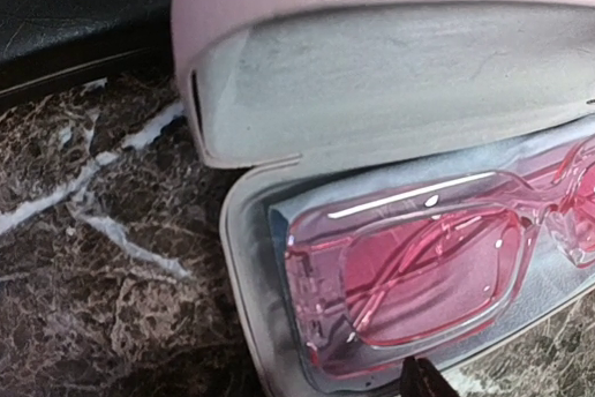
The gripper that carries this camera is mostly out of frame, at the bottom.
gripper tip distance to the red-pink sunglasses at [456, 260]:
1.8 inches.
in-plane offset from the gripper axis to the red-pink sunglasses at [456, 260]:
1.3 inches right, 1.0 inches up.
